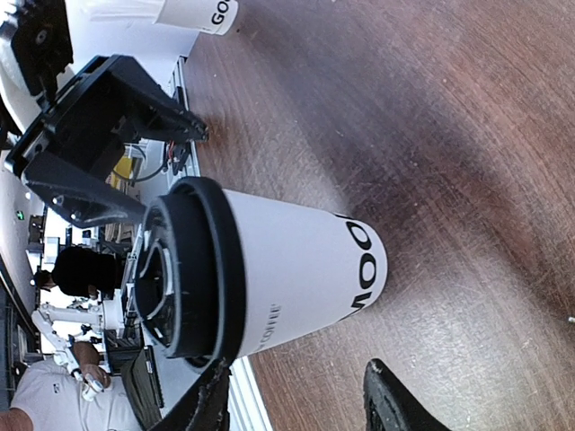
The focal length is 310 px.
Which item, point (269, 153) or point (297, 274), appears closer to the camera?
point (297, 274)

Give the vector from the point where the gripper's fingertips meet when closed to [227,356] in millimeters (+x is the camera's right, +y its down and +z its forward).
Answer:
(-27, 1, 16)

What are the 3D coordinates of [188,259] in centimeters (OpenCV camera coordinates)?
(-3.6, 1.6, 10.1)

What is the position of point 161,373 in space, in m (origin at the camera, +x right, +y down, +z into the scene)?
(-0.296, 0.362, 0.582)

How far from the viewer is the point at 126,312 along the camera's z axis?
83.1 centimetres

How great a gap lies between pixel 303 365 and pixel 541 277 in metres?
0.186

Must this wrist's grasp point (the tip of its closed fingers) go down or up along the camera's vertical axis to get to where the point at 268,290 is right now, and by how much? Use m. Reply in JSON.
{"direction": "up", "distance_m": 0.026}

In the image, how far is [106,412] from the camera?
2.341 feet

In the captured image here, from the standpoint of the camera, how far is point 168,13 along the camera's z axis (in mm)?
335

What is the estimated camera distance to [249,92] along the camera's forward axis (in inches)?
12.73

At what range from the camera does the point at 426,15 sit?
0.502 ft

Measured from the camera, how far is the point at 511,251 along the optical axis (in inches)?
4.60

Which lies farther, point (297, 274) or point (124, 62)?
point (124, 62)

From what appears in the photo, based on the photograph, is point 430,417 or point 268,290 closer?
point 430,417

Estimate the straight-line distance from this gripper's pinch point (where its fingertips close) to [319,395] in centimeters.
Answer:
14.7

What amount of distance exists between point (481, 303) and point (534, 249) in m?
0.038

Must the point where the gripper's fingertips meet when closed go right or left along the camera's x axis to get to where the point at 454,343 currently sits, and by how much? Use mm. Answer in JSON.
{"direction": "right", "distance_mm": 84}

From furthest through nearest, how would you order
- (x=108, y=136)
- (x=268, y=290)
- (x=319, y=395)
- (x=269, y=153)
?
(x=269, y=153) > (x=319, y=395) > (x=108, y=136) > (x=268, y=290)

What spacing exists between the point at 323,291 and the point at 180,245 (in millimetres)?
66

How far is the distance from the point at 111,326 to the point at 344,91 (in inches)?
42.95

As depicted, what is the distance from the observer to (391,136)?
0.177 meters

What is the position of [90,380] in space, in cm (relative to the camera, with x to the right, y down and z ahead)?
(-66.4, 55.1, 74.7)

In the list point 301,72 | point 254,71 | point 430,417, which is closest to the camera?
point 430,417

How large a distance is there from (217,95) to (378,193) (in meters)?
0.308

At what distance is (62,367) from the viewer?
78.1 cm

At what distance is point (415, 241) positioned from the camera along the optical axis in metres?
0.161

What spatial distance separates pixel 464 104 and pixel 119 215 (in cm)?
19.7
